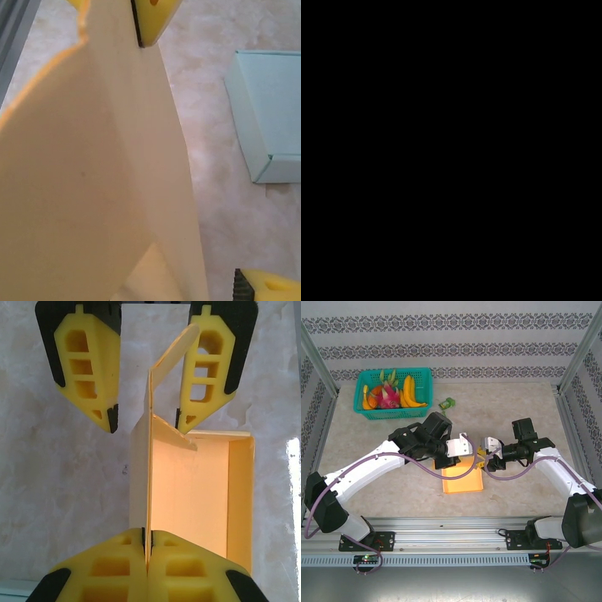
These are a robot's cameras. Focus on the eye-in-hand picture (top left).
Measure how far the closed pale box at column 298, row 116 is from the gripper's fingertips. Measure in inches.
About 10.6 inches

